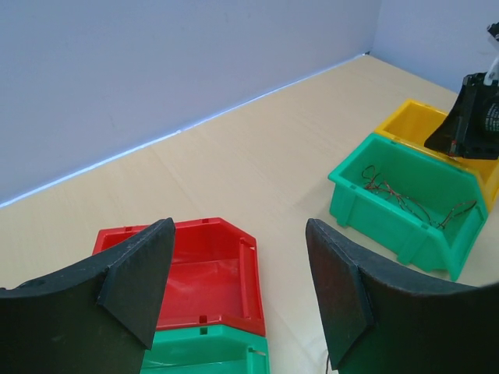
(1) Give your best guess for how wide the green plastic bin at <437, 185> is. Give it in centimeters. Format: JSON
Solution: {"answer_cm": 13.2}
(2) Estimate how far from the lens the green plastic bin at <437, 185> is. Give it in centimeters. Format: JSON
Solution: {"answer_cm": 40.7}
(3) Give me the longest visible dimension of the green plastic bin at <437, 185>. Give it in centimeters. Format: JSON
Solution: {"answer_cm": 19.5}
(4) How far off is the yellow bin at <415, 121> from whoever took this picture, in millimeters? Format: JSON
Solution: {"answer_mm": 499}
